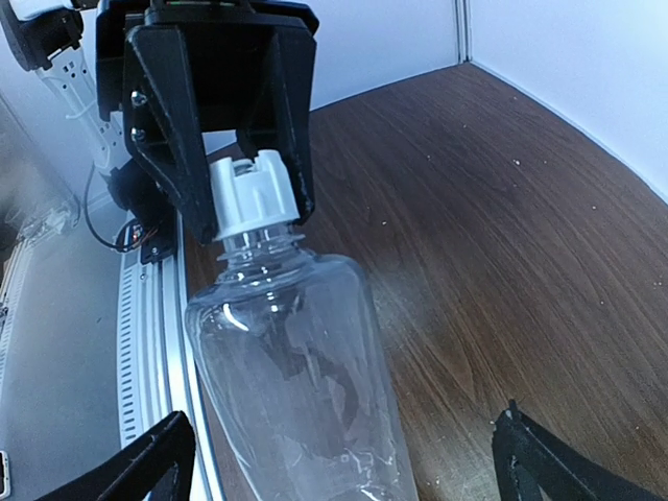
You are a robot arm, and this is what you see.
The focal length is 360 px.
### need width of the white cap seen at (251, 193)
roughly 2.5 cm

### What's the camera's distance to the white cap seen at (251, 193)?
10.7 cm, roughly.

